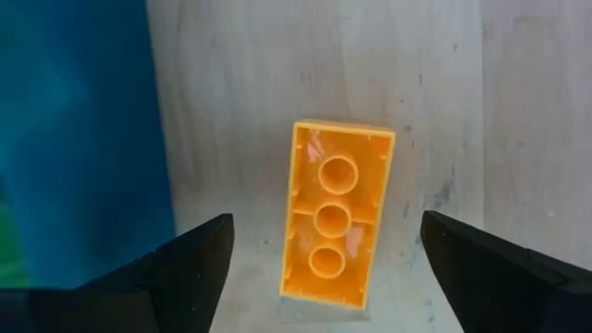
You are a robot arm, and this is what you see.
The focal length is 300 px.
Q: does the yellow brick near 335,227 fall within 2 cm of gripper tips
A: yes
